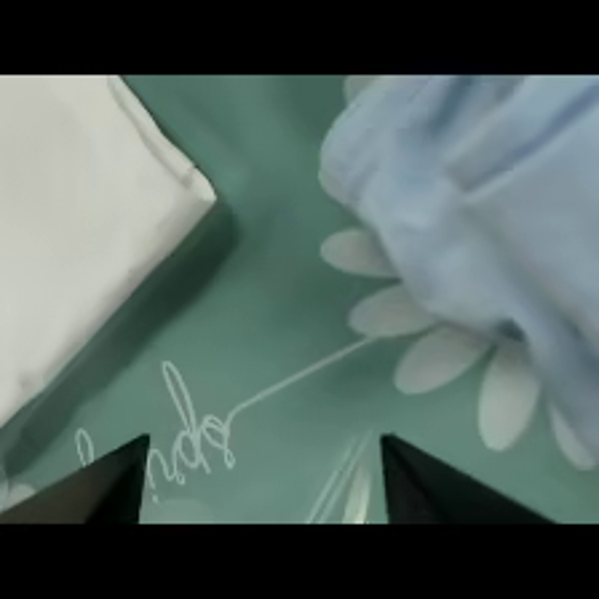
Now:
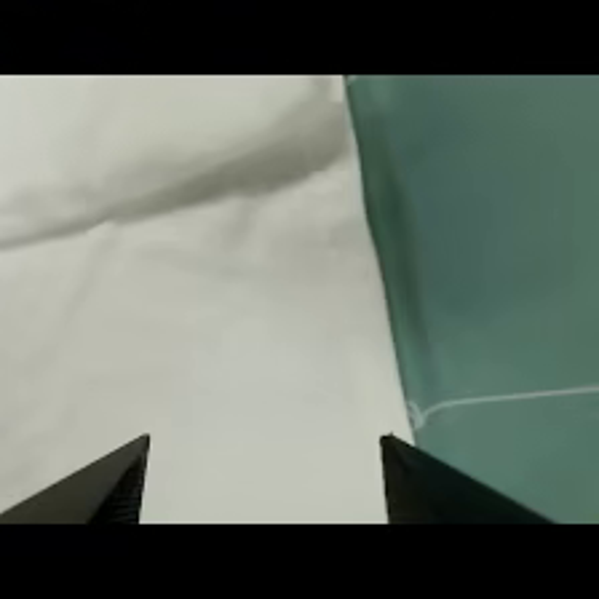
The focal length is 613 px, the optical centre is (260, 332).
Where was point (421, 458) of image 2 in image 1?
on the gripper
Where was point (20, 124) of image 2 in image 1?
out of view
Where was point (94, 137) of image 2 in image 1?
out of view
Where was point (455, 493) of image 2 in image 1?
on the gripper
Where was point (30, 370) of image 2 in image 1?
out of view
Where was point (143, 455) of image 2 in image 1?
on the gripper
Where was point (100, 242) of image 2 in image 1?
out of view
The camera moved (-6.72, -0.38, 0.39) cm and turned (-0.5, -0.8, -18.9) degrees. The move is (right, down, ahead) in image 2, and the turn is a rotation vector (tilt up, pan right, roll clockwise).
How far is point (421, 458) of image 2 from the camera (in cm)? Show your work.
Match in image 1: it moves with the camera, so can't triangulate
Estimated depth ≈ 17.3 cm
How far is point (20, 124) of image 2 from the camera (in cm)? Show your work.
Match in image 1: out of view, so can't triangulate
Estimated depth ≈ 30.9 cm
